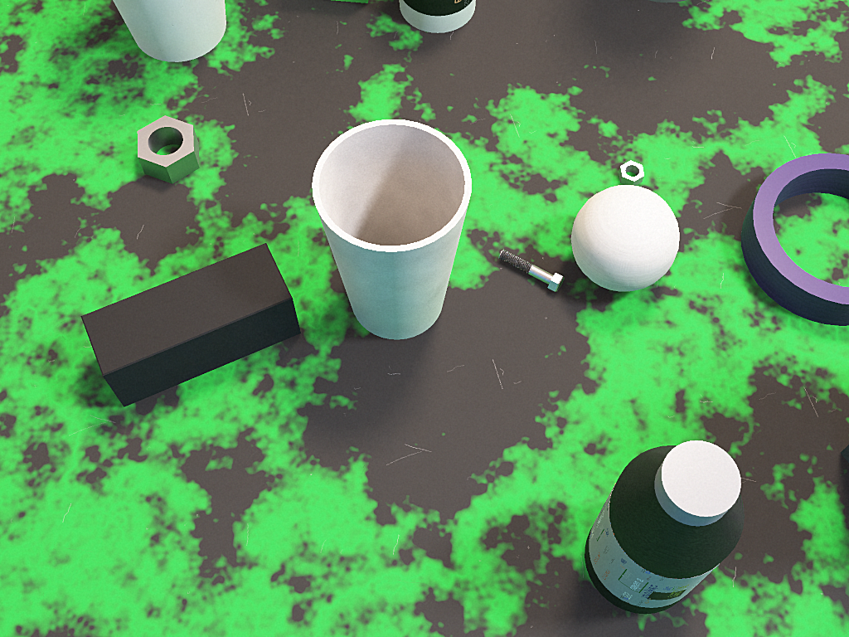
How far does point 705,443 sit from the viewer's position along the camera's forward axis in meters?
0.394

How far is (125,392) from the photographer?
1.705 feet

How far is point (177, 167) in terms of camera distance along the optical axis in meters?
0.587

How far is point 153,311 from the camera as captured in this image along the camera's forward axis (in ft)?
1.678

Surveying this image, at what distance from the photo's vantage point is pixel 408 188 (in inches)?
20.32

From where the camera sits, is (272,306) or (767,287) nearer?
(272,306)

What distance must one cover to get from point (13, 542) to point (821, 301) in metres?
0.428

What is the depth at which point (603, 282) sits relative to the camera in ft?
1.764

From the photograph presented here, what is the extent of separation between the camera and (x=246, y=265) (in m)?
0.524

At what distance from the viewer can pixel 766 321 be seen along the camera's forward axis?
21.88 inches

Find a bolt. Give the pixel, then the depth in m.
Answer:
(533, 270), 0.562 m

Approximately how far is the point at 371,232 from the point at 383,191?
0.102 ft

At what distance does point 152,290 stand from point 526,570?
232 millimetres

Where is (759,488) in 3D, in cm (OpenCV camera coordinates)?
(16.8, 8.5, 51.3)

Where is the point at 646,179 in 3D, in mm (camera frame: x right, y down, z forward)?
(130, -81, 598)

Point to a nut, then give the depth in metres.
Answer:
(163, 138), 0.602 metres

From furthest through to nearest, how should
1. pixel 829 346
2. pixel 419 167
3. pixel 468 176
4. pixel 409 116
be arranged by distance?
pixel 409 116
pixel 829 346
pixel 419 167
pixel 468 176

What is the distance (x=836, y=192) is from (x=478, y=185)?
207 millimetres

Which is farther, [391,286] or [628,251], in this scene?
[628,251]
